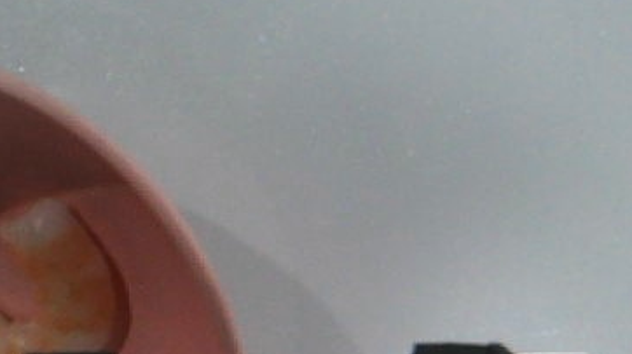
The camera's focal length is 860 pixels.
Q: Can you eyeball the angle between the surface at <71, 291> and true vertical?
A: 79°
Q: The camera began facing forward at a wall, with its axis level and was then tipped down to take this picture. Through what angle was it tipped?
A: 88°
